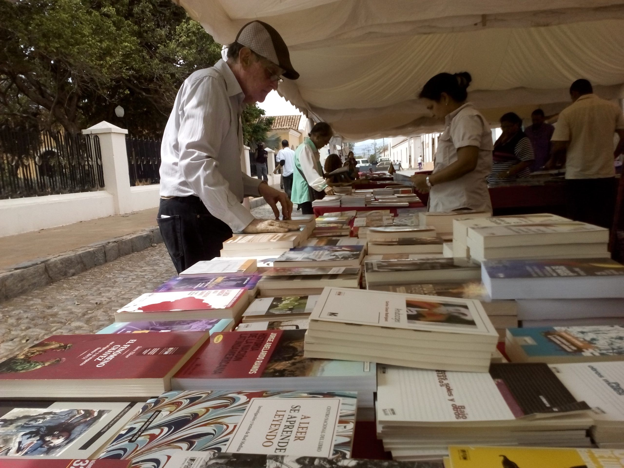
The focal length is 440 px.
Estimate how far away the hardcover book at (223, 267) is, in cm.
143.6
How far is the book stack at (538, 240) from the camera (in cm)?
104.1
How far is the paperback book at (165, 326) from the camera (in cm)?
98.3
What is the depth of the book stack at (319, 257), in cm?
139.7
